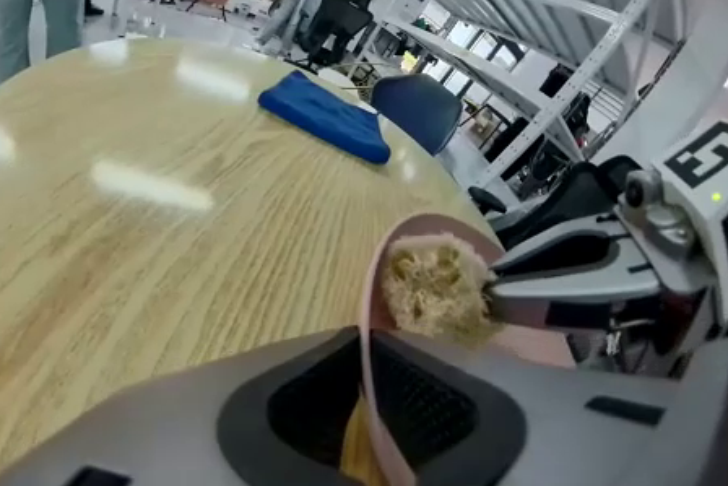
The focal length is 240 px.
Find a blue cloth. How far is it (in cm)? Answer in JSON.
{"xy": [294, 98], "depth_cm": 26.6}
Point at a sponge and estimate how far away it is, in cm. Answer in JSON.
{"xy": [433, 277], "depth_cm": 13.1}
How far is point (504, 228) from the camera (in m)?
1.062
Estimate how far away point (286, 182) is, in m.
0.184
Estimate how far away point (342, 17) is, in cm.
201.5
